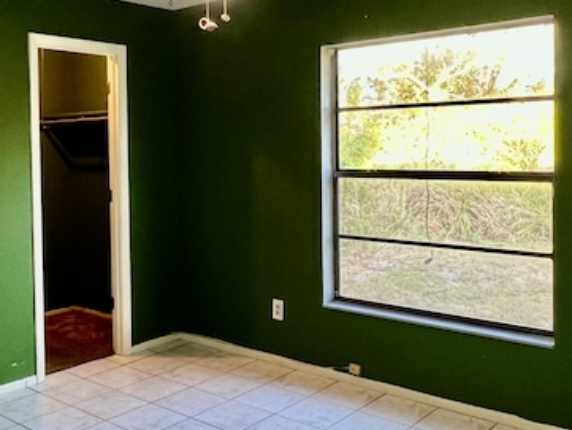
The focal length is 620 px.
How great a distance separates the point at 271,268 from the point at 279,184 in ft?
1.87

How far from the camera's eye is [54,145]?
542 cm

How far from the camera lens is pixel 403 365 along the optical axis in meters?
3.69

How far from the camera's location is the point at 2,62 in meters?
3.55

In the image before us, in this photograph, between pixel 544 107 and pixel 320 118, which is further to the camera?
pixel 320 118

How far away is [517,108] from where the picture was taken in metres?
3.27

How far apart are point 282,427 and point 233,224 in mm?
1523

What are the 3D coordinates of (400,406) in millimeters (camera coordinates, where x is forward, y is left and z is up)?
(3563, -617, -1039)

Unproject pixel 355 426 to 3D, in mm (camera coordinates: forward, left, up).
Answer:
(3329, -350, -1071)

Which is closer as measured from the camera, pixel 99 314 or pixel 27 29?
pixel 27 29

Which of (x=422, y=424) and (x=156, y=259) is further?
(x=156, y=259)

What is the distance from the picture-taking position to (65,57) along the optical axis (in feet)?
17.1

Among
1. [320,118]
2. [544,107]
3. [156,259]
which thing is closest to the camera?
[544,107]

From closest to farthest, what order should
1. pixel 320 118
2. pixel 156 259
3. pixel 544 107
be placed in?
pixel 544 107 → pixel 320 118 → pixel 156 259

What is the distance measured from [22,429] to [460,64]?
9.92 ft

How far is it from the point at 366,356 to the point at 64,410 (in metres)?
1.76

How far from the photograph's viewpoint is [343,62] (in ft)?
12.7

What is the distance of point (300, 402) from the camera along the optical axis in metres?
3.61

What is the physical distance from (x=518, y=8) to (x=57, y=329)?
4.04m

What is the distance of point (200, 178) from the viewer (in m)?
4.56

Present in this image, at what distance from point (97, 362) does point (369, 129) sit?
7.83ft

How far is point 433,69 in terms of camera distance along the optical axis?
139 inches

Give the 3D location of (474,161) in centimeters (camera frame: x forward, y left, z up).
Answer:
(343, -102, 30)
